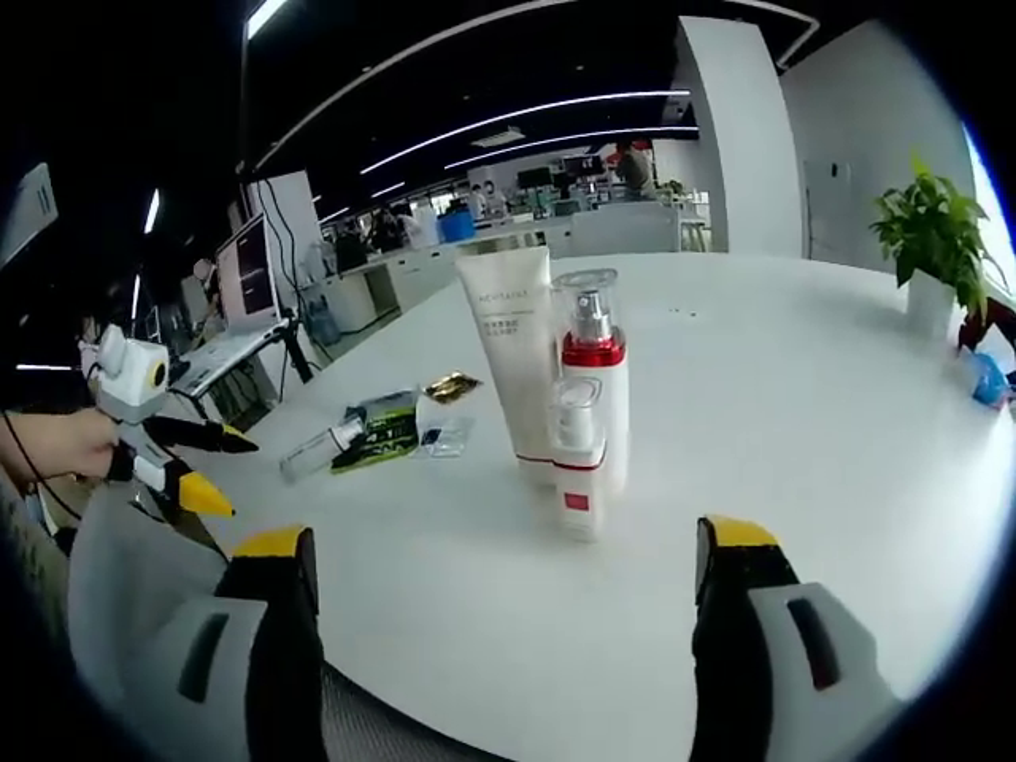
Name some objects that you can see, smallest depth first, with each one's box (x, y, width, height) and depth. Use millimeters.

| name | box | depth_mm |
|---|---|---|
| red and white bottle | [549, 376, 61, 165] | 167 |
| red and white bottle | [552, 268, 78, 227] | 186 |
| white squeeze tube | [456, 246, 101, 238] | 198 |
| clear plastic bottle | [279, 416, 85, 67] | 343 |
| clear plastic wrapper | [414, 416, 61, 43] | 357 |
| green and black packet | [330, 389, 89, 84] | 407 |
| gold foil packet | [424, 371, 57, 34] | 451 |
| computer monitor | [216, 216, 65, 114] | 576 |
| blue box | [438, 211, 37, 32] | 2704 |
| computer monitor | [564, 154, 41, 24] | 4023 |
| computer monitor | [516, 167, 36, 23] | 4470 |

